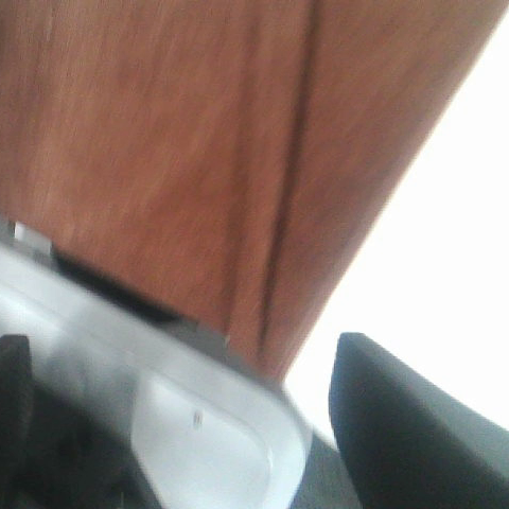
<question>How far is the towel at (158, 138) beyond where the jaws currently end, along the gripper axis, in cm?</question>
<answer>About 8.9 cm.</answer>
